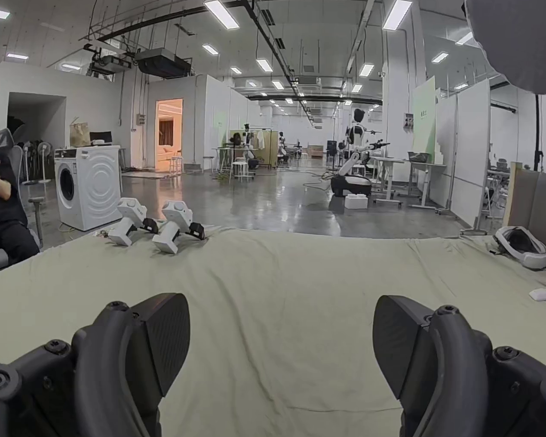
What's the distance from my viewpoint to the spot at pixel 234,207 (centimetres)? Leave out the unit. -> 361
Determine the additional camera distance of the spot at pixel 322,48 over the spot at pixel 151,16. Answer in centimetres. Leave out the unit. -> 209
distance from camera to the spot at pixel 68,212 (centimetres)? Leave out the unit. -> 203
